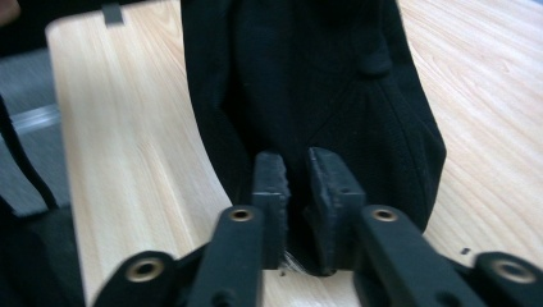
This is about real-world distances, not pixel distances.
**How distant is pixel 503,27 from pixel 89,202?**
48.0 cm

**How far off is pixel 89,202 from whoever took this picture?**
18.2 cm

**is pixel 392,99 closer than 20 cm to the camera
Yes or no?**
yes

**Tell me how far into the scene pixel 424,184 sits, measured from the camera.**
12.7 cm

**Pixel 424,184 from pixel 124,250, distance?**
16.7 cm

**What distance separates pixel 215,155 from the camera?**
11.9 cm

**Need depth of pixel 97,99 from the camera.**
24.3 cm

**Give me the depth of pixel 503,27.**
34.5 cm

